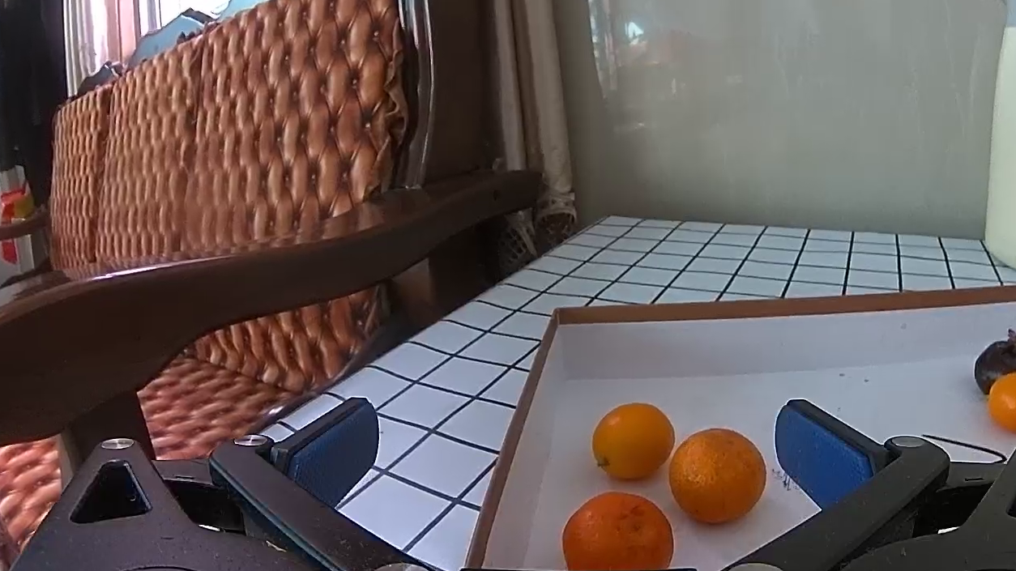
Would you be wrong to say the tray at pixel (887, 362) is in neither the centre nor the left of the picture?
no
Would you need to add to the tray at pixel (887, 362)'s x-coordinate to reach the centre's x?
no
